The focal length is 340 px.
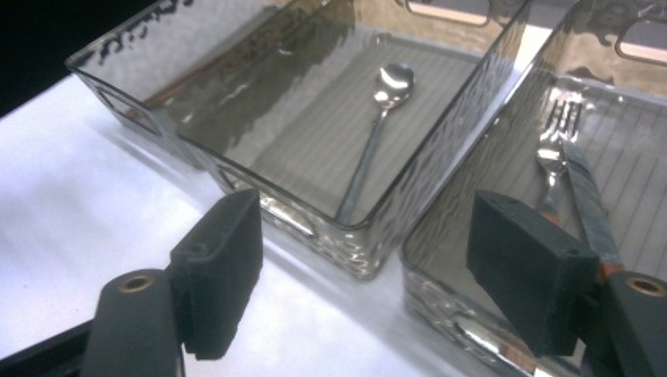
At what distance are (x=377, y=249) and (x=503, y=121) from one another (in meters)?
0.11

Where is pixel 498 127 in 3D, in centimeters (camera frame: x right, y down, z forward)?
(10.0, -3.7, 20.8)

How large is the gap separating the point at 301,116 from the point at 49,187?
259mm

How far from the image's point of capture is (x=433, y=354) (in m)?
0.20

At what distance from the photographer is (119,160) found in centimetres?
34.3

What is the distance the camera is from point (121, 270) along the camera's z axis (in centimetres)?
26.9

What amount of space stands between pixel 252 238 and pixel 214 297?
2.4cm

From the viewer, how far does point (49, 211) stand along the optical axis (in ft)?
1.04

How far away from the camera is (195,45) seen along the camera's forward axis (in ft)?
1.36

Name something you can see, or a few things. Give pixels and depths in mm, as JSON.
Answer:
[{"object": "spoon", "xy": [373, 141], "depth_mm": 298}, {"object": "fork", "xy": [553, 148], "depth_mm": 266}, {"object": "knife", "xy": [590, 205], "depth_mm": 234}]

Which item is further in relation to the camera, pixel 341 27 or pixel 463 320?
pixel 341 27

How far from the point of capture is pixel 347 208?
0.26 m

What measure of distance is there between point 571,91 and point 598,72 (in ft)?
0.08

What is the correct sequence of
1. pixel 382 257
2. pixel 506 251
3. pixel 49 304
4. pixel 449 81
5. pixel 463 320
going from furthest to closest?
1. pixel 449 81
2. pixel 49 304
3. pixel 382 257
4. pixel 463 320
5. pixel 506 251

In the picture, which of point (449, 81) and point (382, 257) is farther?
point (449, 81)

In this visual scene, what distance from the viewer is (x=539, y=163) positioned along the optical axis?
0.854ft

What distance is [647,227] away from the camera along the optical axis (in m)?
0.22

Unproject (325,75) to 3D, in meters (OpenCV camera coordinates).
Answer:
(-0.008, -0.114, 0.346)
